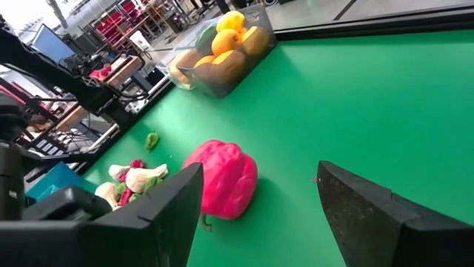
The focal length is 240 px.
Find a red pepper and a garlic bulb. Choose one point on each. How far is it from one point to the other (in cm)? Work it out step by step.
Red pepper: at (229, 166), depth ~ 24.2 cm
Garlic bulb: at (138, 175), depth ~ 39.9 cm
Gap across the image ~ 15.9 cm
Depth gap = 39.9 - 24.2 = 15.7 cm
Distance = sqrt(gap across the image**2 + depth gap**2) = sqrt(15.9**2 + 15.7**2) = 22.3 cm
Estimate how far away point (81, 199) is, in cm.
18.6
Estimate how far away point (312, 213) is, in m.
0.221
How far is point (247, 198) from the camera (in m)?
0.248
